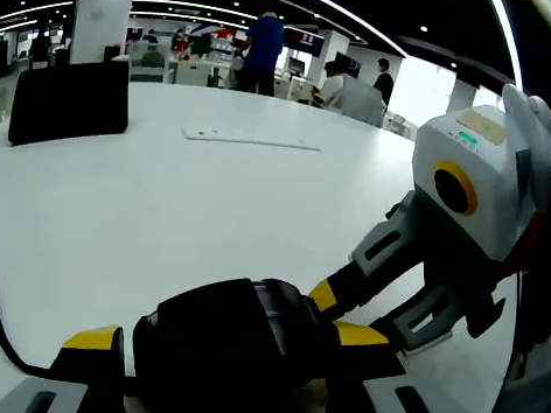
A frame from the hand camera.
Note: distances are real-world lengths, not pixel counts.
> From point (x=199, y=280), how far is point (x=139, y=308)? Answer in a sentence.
I get 52 mm.
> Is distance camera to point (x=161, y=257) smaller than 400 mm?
yes
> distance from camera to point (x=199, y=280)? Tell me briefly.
Depth: 176 mm.
